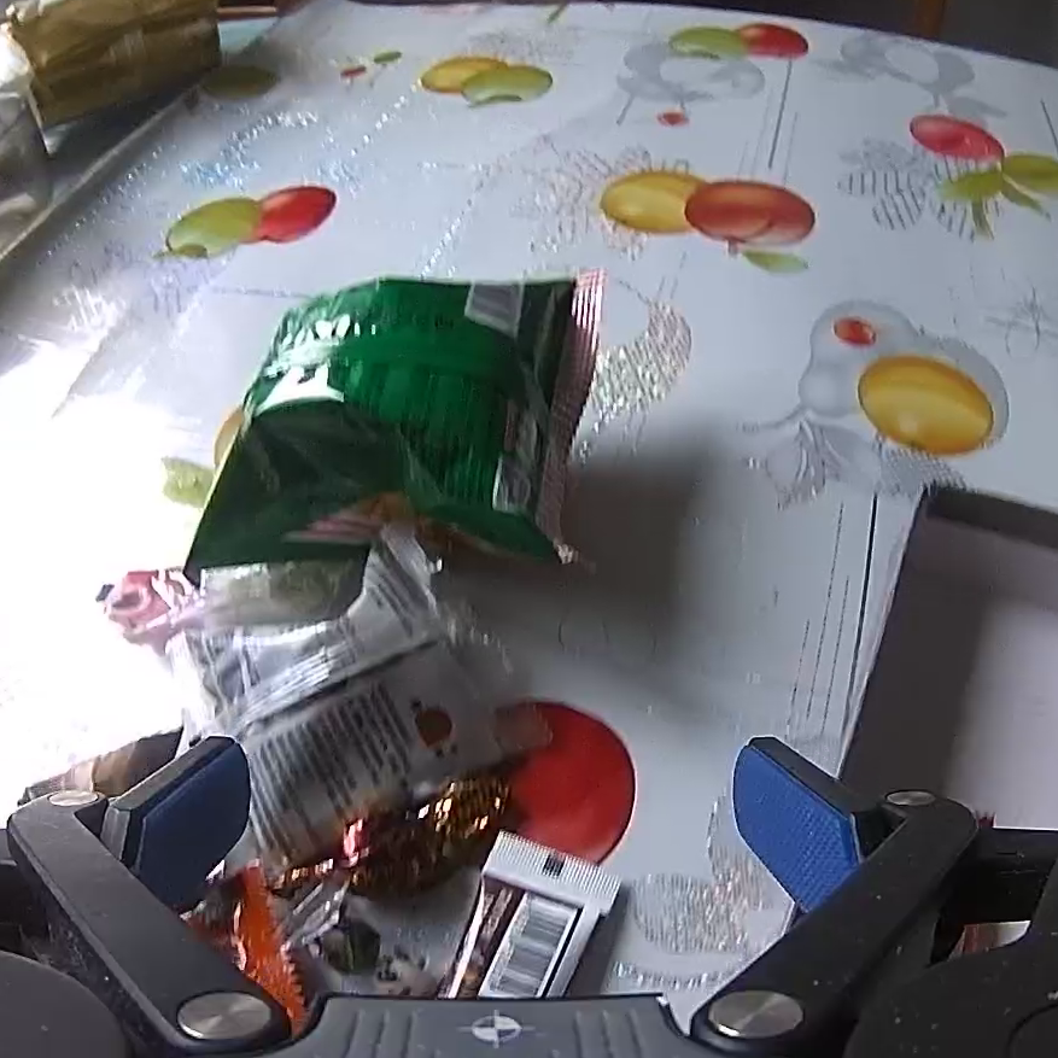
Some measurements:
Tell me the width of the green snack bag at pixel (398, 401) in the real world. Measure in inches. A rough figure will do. The green snack bag at pixel (398, 401) has a width of 4 inches.
